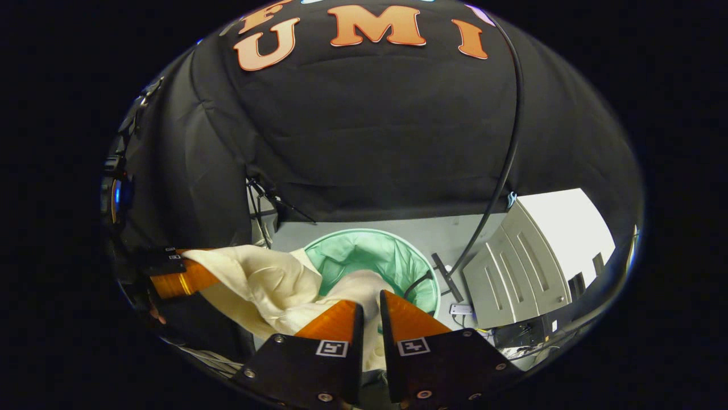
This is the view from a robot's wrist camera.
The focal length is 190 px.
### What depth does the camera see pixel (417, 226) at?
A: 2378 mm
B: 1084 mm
B: 1084 mm

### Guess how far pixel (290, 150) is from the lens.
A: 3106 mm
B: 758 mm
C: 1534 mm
B: 758 mm

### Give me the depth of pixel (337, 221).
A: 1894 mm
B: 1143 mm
B: 1143 mm

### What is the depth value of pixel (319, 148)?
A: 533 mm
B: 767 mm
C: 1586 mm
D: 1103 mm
B: 767 mm

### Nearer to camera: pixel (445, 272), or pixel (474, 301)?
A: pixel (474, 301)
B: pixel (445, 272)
A: pixel (474, 301)

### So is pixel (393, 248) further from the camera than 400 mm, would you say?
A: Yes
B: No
A: Yes

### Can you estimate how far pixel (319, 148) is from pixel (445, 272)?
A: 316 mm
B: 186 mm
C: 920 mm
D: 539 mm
C: 920 mm

